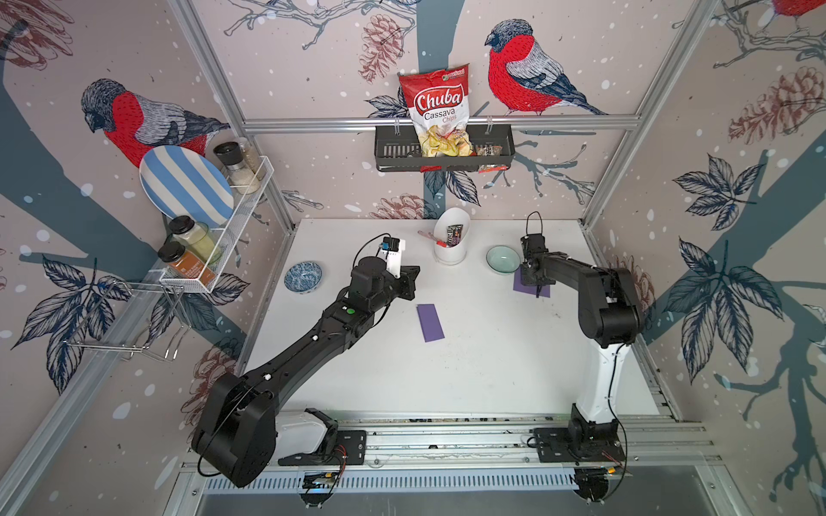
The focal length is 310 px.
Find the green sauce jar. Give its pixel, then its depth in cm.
(196, 238), 65.8 cm
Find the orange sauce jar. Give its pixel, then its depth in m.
(187, 264), 0.625 m
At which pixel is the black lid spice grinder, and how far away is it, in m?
(229, 154), 0.796 m
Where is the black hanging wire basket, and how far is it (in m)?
(397, 147), 0.961 m
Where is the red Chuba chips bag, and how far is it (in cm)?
(438, 101), 81.5 cm
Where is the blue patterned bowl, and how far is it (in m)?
(304, 277), 1.066 m
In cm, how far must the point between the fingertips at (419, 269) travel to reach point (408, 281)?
11.1
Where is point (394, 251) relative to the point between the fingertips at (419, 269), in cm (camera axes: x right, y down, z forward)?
-5.5, -4.7, -10.4
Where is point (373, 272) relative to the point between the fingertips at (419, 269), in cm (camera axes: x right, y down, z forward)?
-8.7, -0.8, -20.1
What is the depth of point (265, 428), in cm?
41.3
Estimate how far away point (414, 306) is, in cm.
100.5
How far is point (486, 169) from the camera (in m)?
0.911
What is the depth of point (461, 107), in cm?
84.1
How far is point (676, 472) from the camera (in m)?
0.754
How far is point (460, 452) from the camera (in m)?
0.746
